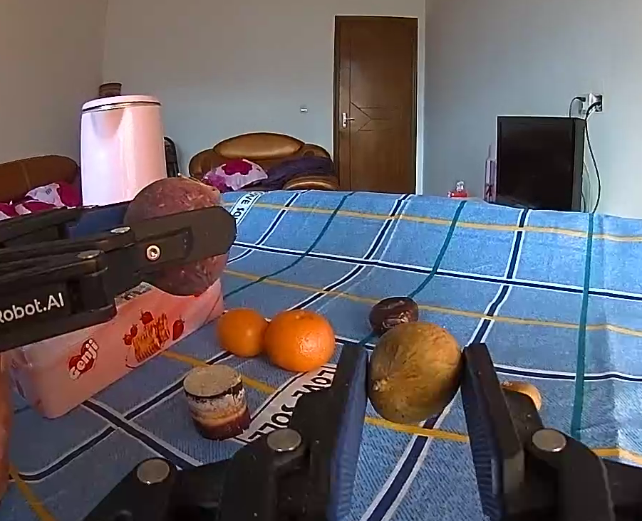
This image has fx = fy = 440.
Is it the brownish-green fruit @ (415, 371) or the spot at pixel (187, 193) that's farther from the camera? The spot at pixel (187, 193).
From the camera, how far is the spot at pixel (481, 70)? 267.1 centimetres.
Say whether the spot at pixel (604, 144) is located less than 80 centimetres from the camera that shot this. No.
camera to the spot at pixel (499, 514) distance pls 5.9 centimetres.
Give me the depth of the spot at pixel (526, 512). 5.8 centimetres.
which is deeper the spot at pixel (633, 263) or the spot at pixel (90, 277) The spot at pixel (633, 263).
